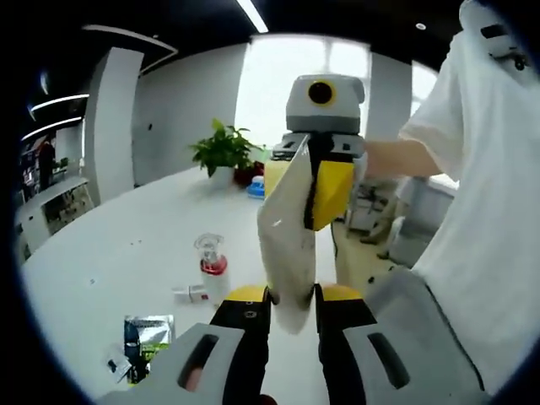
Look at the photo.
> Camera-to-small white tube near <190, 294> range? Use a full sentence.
The estimated depth of the small white tube near <190, 294> from the camera is 282 millimeters.
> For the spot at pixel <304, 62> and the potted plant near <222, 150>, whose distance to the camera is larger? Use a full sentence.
When the spot at pixel <304, 62> and the potted plant near <222, 150> are compared by camera distance, the farther is the spot at pixel <304, 62>.
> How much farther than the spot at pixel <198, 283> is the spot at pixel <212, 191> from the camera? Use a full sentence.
Compared with the spot at pixel <198, 283>, the spot at pixel <212, 191> is farther from the lens by 552 millimeters.
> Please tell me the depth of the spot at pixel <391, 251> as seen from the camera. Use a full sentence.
The estimated depth of the spot at pixel <391, 251> from the camera is 1111 millimeters.
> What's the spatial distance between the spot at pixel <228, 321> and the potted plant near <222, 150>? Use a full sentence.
The distance separating the spot at pixel <228, 321> and the potted plant near <222, 150> is roughly 900 millimeters.
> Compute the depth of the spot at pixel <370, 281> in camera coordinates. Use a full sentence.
The spot at pixel <370, 281> appears at a camera distance of 1334 millimeters.
